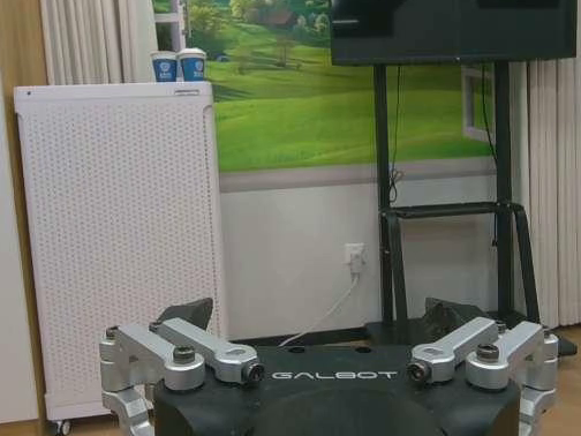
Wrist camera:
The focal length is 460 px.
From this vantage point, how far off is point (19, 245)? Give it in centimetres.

130.9 cm

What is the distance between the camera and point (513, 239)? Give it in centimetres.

192.1 cm

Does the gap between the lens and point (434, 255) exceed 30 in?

yes

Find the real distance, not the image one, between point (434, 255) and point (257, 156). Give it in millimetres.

890 mm

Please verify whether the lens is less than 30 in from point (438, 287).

no

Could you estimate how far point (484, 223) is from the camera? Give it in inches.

79.4 in

